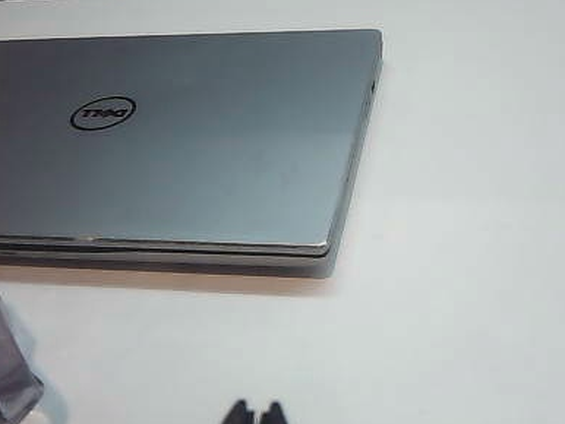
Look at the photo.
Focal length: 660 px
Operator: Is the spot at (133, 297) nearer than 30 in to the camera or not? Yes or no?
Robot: yes
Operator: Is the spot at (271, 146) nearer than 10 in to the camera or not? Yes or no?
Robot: no
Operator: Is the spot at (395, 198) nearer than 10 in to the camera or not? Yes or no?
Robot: no
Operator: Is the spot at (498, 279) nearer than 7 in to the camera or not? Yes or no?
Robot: no
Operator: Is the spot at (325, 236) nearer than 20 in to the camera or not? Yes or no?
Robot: yes
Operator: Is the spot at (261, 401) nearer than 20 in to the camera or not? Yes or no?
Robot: yes
